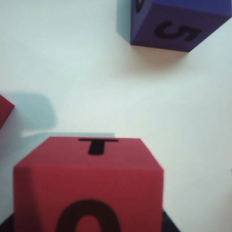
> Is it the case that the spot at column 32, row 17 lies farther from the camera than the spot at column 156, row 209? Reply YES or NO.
YES
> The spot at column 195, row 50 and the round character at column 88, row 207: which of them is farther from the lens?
Looks like the spot at column 195, row 50.
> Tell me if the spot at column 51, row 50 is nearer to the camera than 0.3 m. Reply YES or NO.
YES
